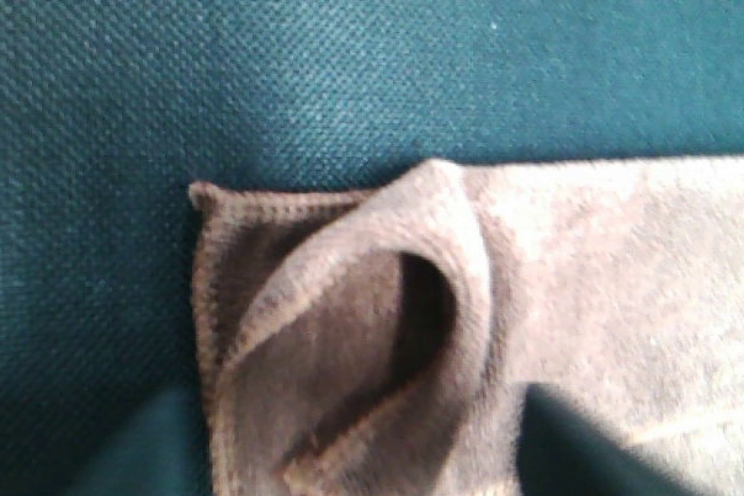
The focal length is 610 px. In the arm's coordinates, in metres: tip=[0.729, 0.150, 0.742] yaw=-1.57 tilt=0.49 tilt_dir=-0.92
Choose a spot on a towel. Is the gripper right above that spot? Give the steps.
Towel: pixel (376, 325)
Spot straight below the gripper: (340, 423)
Gap right in the image: about 0.008 m
Gap up in the image: about 0.019 m
Image right, in the arm's axes = (cos(yaw), sin(yaw)) = (cos(-1.57), sin(-1.57)) = (0.001, -1.000)
Image up, in the arm's axes = (-sin(yaw), cos(yaw)) = (1.000, 0.001)
Move = gap right * image right + gap up * image up = 0.008 * (0.001, -1.000) + 0.019 * (1.000, 0.001) = (0.019, -0.008) m
Goal = tip + move = (0.729, 0.150) + (0.019, -0.008) = (0.748, 0.142) m
Length of the move = sqrt(0.019^2 + (-0.008)^2) = 0.021 m
Lined up (within 0.02 m)? 0.021 >= 0.02, so no
